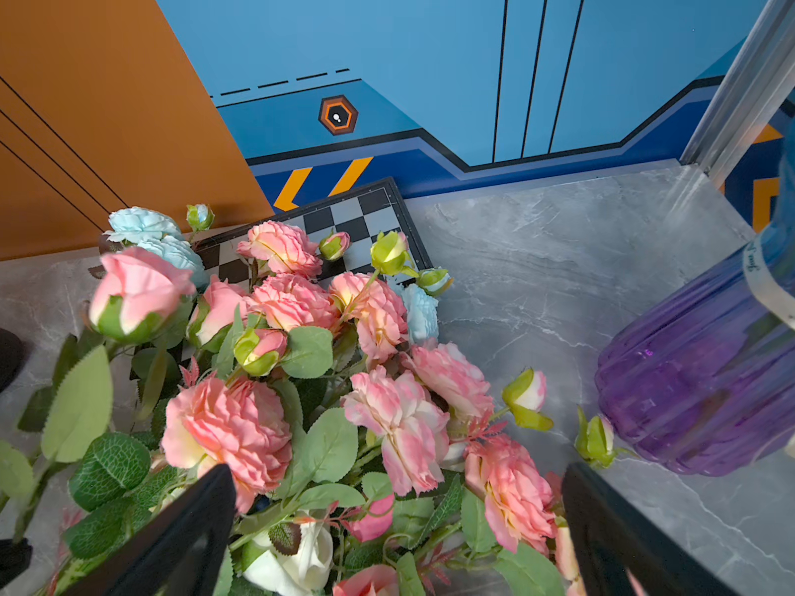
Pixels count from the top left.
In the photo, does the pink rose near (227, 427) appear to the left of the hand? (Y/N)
Y
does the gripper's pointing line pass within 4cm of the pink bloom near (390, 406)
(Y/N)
N
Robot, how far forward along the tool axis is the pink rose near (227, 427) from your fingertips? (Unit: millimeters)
Approximately 66mm.
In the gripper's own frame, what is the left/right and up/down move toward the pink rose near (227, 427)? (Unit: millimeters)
Move 92mm to the left and 53mm down.
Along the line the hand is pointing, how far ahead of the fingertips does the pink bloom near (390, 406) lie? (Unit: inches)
Roughly 3.1in.
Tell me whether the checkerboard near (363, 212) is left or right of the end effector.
Left.
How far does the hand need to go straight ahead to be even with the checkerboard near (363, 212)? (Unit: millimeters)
339mm or so.
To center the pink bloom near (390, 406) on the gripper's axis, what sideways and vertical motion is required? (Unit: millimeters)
Go 6mm to the left and 52mm down.
